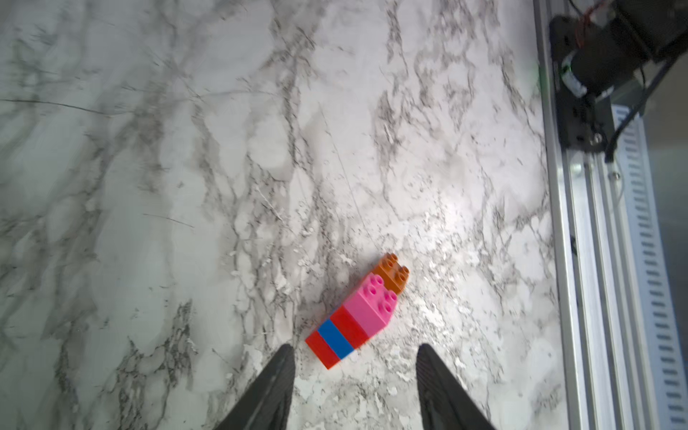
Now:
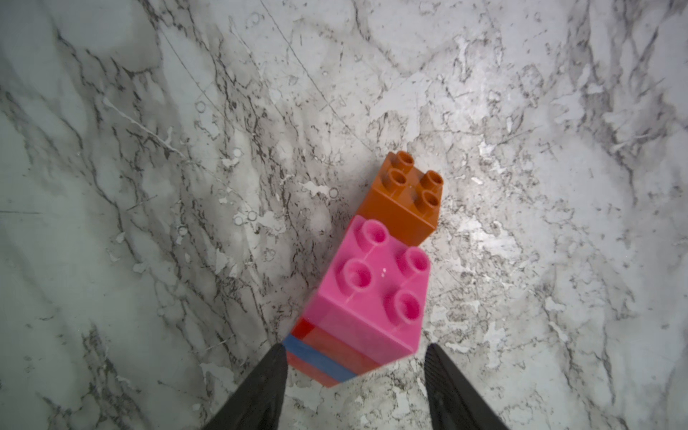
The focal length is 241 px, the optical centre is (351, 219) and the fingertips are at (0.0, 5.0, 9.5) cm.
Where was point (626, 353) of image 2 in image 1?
[499, 408]
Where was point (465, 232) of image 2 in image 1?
[417, 305]
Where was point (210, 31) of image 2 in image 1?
[318, 175]
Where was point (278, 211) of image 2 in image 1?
[322, 265]
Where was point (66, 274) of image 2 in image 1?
[191, 264]
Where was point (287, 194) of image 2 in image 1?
[330, 257]
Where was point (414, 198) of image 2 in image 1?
[394, 275]
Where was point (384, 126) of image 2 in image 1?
[386, 239]
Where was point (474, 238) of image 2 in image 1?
[421, 309]
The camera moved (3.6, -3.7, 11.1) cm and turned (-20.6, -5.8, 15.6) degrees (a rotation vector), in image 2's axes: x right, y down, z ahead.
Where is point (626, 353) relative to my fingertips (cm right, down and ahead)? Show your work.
In image 1: (499, 408)
Lens distortion: small, but non-square pixels can throw off triangulation
Depth ≈ 13.9 cm
Right of the camera ≈ 16.0 cm
Down from the camera ≈ 7.3 cm
Offset = (right, down, depth) − fingertips = (16.0, 7.3, 13.9) − (0.0, 5.0, 9.5) = (16.0, 2.3, 4.4) cm
Between the fingers? no
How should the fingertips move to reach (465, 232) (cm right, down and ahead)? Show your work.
In image 1: (417, 305)
Lens distortion: small, but non-square pixels can throw off triangulation
Depth ≈ 13.1 cm
Right of the camera = (x − centre x) × depth / focal length = (465 − 351) × 13.1 / 241 = 6.2 cm
Down from the camera = (y − centre y) × depth / focal length = (232 − 219) × 13.1 / 241 = 0.7 cm
Offset = (right, down, depth) − fingertips = (6.2, 0.7, 13.1) − (0.0, 5.0, 9.5) = (6.2, -4.3, 3.6) cm
Between the fingers? no
